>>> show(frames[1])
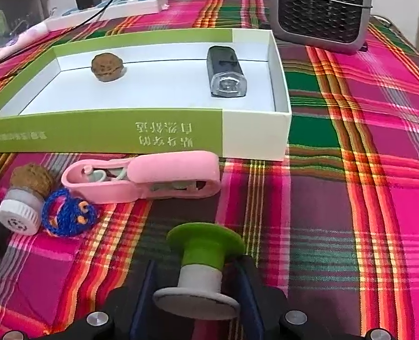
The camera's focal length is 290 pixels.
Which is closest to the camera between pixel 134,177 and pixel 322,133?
pixel 134,177
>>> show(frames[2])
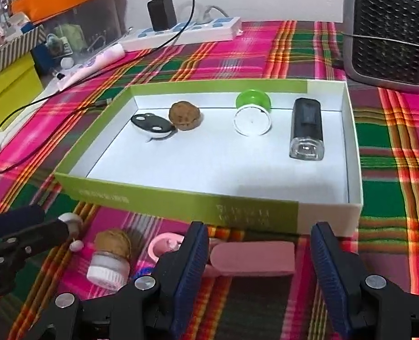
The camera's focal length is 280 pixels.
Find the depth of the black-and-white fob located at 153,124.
0.269 m
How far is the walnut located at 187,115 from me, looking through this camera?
0.264 m
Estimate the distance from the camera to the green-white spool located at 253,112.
0.234 m
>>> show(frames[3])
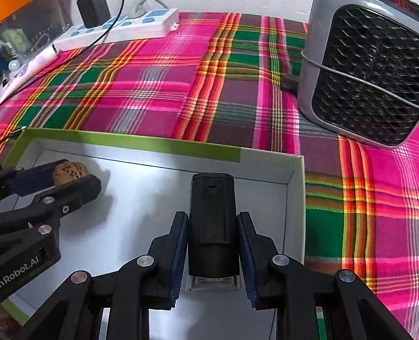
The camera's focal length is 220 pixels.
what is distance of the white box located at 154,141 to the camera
0.138 m
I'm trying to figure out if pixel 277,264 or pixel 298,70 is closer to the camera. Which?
pixel 277,264
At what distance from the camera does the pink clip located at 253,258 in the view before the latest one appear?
0.149 m
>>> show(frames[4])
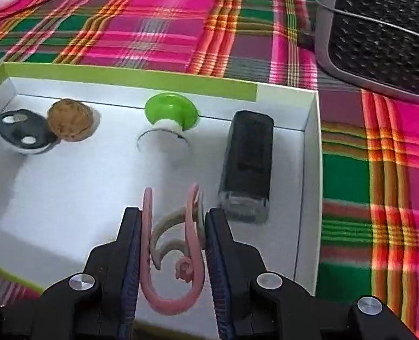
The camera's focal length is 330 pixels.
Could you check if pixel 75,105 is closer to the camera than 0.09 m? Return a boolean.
false
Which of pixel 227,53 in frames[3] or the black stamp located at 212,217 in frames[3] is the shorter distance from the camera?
the black stamp located at 212,217 in frames[3]
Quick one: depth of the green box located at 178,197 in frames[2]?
0.179 m
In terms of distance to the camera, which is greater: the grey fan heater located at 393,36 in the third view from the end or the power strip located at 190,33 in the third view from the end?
the power strip
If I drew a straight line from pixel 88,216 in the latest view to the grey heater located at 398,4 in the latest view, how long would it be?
0.239 m
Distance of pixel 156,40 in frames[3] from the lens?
0.284 m
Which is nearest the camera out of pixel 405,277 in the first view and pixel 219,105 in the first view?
pixel 405,277 in the first view
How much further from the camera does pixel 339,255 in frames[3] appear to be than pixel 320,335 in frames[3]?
0.029 m
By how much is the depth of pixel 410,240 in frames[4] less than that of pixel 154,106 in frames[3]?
0.035 m
